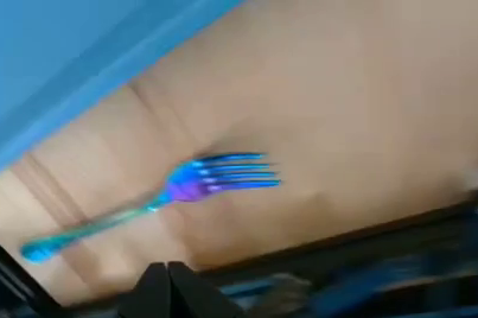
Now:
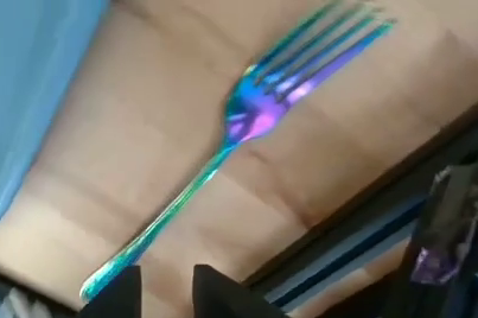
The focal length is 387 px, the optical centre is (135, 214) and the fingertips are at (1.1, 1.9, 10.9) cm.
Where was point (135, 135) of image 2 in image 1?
[104, 164]
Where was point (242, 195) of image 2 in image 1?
[162, 231]
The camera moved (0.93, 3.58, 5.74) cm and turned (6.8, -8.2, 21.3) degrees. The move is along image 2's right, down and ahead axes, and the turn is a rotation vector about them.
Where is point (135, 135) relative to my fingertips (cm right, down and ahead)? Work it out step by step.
Match in image 1: (104, 164)
Lens distortion: small
Corrected for the turn = (104, 164) rotated by (-6.8, 8.2, -21.3) degrees = (151, 214)
Disparity in y = 214 - 135 = 79 px
Pixels from centre = 214 - 214 = 0 px
Depth = (focal length * move down - pixels from centre * move ahead) / disparity = (387 * 3.58 - 0 * 5.74) / 79 = (1385.46 - 0) / 79 = 1385.46 / 79 = 17.5 cm
Right of the camera = (x - centre x) * depth / focal length = (135 - 135) * 17.5 / 387 = 0.0 cm
Down from the camera = (y - centre y) * depth / focal length = (135 - 214) * 17.5 / 387 = -3.6 cm
From the fingertips = (right, down, depth) - fingertips = (0.0, -3.6, 17.5) - (1.1, 1.9, 10.9) = (-1.1, -5.5, 6.6) cm
If I closed now, would that point be between the fingertips? no
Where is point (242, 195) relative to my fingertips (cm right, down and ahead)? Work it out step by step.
Match in image 1: (162, 231)
Lens distortion: small
Corrected for the turn = (162, 231) rotated by (-6.8, 8.2, -21.3) degrees = (231, 256)
Disparity in y = 256 - 195 = 61 px
Pixels from centre = 256 - 214 = 42 px
Depth = (focal length * move down - pixels from centre * move ahead) / disparity = (387 * 3.58 - 42 * 5.74) / 61 = (1385.46 - 241.08) / 61 = 1144.38 / 61 = 18.8 cm
Right of the camera = (x - centre x) * depth / focal length = (242 - 135) * 18.8 / 387 = 5.2 cm
Down from the camera = (y - centre y) * depth / focal length = (195 - 214) * 18.8 / 387 = -0.9 cm
From the fingertips = (right, down, depth) - fingertips = (5.2, -0.9, 18.8) - (1.1, 1.9, 10.9) = (4.1, -2.8, 7.9) cm
If I closed now, would that point be between the fingertips? no
